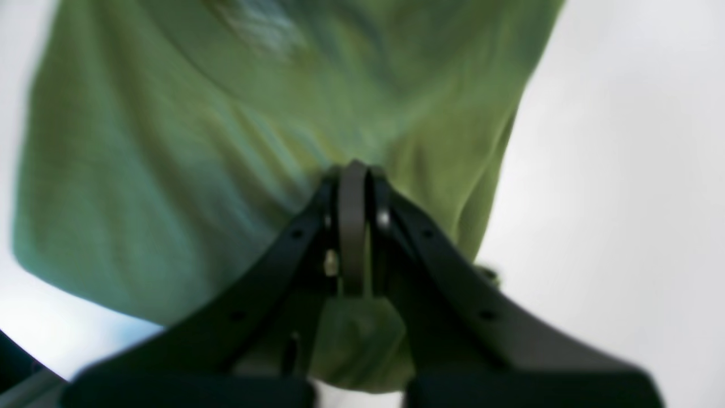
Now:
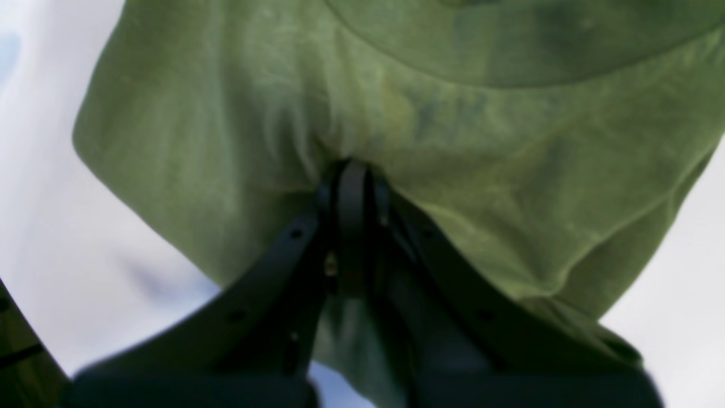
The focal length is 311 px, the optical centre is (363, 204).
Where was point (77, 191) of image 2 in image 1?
out of view
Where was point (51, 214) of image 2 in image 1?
out of view
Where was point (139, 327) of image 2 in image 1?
out of view
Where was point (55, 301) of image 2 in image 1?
out of view
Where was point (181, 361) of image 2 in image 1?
on the gripper
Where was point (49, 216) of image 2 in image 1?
out of view
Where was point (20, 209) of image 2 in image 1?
out of view
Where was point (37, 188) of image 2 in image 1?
out of view
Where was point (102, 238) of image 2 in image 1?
out of view
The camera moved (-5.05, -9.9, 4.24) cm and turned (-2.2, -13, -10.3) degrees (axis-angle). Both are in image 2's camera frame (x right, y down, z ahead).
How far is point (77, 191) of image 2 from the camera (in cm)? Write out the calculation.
Match in image 1: out of view, so can't triangulate
Depth by eye ≈ 16.2 cm
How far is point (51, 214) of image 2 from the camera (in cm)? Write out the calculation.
Match in image 1: out of view, so can't triangulate
Depth by eye ≈ 16.6 cm
